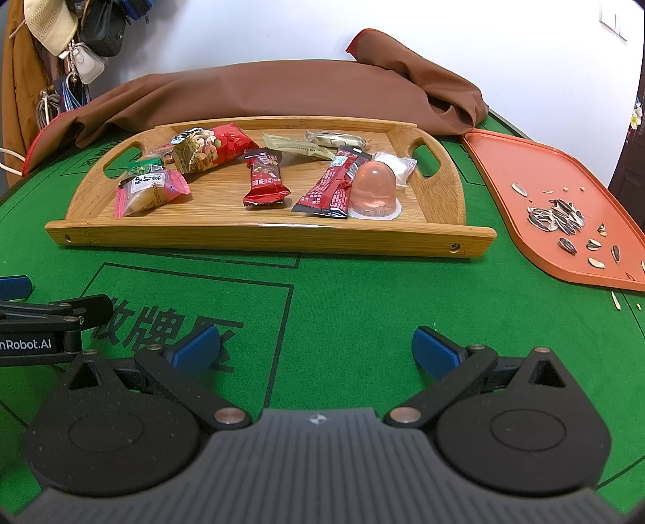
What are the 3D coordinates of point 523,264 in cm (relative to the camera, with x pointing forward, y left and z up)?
(20.4, -16.6, -0.6)

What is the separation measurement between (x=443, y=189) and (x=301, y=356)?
0.561ft

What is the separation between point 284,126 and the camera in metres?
0.374

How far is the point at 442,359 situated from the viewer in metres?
0.109

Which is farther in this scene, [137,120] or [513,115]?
[513,115]

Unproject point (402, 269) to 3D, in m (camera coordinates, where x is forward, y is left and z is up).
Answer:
(0.198, -0.057, -0.009)

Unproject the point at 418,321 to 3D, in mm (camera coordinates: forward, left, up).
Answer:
(167, -58, -38)

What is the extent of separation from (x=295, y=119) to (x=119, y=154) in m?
0.227

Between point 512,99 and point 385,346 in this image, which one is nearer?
point 385,346

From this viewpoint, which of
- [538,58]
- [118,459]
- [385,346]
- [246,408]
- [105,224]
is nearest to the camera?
[118,459]

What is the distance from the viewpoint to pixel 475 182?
308mm

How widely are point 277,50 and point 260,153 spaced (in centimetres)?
73.6

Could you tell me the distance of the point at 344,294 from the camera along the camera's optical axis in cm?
18.2

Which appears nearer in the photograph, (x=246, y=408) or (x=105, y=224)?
(x=246, y=408)

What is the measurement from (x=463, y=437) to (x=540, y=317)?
0.178 meters

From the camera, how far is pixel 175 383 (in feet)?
0.219

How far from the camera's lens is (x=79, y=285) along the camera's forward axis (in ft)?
0.585

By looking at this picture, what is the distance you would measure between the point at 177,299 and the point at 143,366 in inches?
4.39

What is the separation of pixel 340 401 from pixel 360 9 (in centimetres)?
95.8

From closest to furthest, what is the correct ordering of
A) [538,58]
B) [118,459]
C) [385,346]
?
[118,459] < [385,346] < [538,58]

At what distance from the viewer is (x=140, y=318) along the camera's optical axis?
0.162 meters

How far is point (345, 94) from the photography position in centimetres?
41.5

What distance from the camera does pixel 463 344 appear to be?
0.154m
